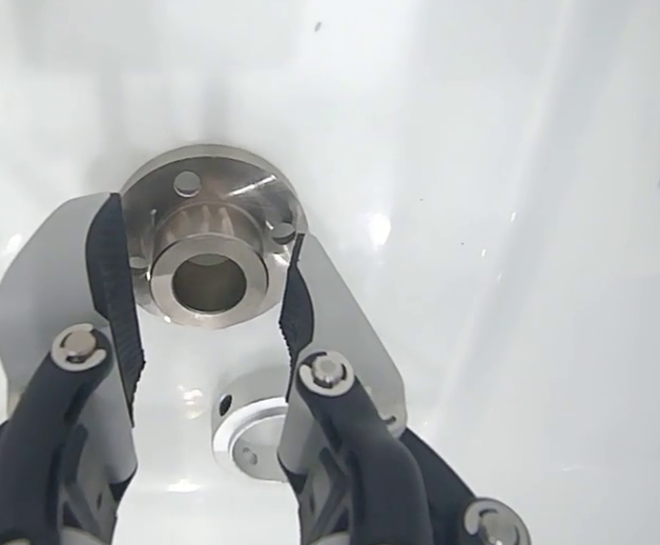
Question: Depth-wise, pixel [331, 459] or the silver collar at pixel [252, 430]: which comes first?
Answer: pixel [331, 459]

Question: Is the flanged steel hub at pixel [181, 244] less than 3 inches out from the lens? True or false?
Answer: false

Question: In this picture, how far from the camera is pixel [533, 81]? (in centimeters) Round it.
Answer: 14 centimeters

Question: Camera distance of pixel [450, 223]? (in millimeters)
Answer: 159 millimeters

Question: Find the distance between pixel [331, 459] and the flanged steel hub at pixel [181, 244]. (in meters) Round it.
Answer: 0.06 meters

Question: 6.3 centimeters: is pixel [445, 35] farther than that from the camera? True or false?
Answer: true

